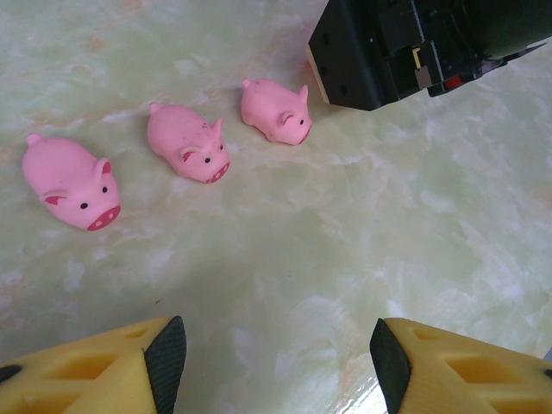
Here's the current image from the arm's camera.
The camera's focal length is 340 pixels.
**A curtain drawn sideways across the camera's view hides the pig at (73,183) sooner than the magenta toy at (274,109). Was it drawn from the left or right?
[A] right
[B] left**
B

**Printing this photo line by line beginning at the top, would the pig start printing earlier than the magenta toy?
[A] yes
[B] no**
B

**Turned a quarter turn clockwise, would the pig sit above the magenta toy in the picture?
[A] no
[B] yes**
B

